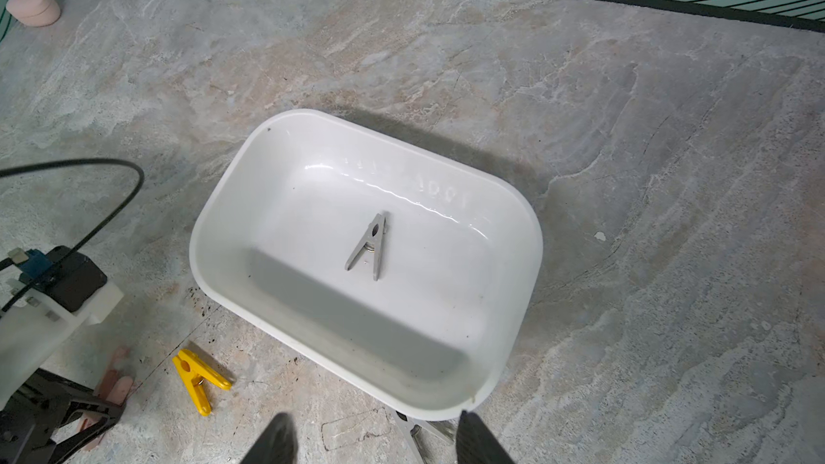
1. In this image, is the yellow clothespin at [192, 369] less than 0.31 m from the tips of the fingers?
yes
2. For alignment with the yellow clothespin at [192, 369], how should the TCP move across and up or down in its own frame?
left 0.149 m and down 0.122 m
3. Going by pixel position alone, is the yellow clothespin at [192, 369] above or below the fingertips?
above
